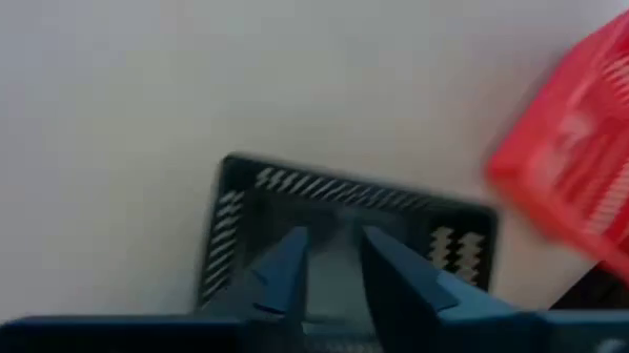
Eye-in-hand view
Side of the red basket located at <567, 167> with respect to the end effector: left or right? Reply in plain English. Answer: Looks like right.
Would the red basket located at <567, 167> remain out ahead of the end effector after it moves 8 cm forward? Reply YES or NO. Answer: YES.
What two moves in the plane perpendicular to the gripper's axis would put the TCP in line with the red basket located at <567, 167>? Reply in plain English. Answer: It's 19.0 cm to the right and 2.1 cm down.
